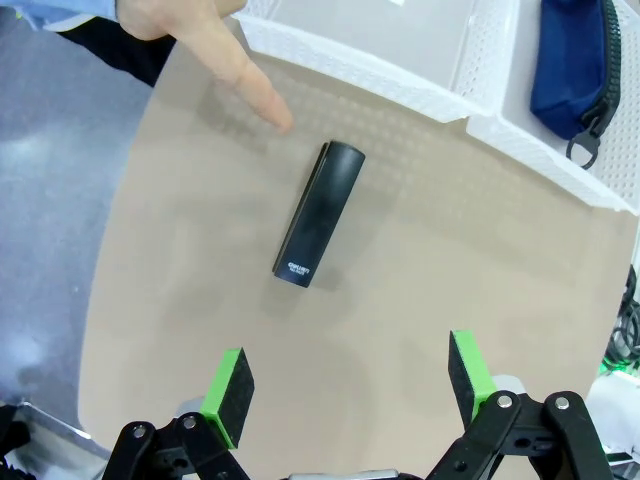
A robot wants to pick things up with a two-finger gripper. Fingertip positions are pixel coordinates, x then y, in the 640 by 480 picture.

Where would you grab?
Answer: [[285, 204], [345, 228]]

